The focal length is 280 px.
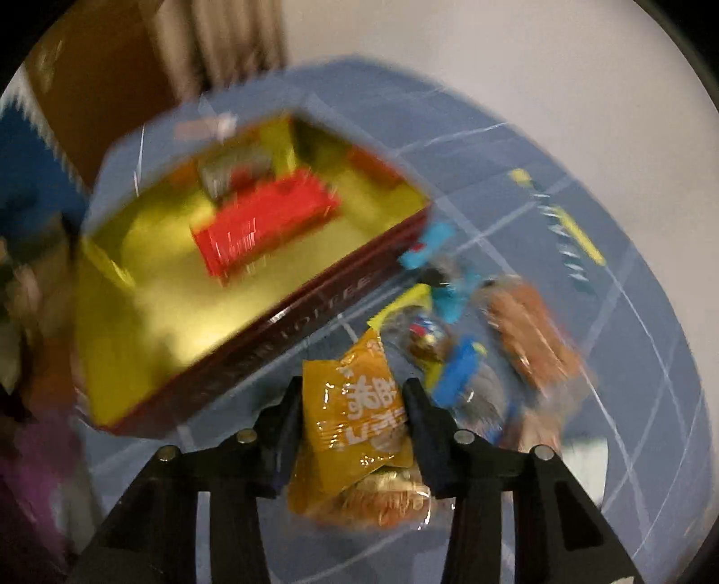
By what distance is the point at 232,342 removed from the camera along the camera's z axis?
4.47 inches

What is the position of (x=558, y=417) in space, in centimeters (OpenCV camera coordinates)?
(11.9, 6.2, 11.9)

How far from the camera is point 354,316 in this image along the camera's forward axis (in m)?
0.169

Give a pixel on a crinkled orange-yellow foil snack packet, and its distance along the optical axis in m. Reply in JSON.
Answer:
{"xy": [355, 413], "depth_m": 0.095}

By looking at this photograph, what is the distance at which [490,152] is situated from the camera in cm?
25.0

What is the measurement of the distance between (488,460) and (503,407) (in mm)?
90

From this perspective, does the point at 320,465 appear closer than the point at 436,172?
Yes

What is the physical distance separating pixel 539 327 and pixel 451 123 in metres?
0.280

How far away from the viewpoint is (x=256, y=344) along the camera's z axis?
12.9 centimetres

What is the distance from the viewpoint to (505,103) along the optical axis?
274mm

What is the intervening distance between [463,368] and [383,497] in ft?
0.246

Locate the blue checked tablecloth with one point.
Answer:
[629, 315]

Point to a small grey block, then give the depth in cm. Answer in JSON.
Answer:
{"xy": [234, 173], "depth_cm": 19.1}

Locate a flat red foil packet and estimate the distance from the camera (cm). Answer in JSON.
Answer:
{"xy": [265, 220], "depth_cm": 18.5}

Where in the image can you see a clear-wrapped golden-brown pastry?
(382, 499)

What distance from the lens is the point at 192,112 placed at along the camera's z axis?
324mm

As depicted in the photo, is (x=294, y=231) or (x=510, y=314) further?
(x=294, y=231)

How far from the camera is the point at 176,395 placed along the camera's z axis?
11.2 cm

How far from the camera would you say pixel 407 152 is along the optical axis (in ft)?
0.794

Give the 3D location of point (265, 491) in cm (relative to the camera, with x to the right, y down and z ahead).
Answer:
(-2.4, 4.9, 6.1)

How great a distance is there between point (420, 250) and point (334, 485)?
0.129m
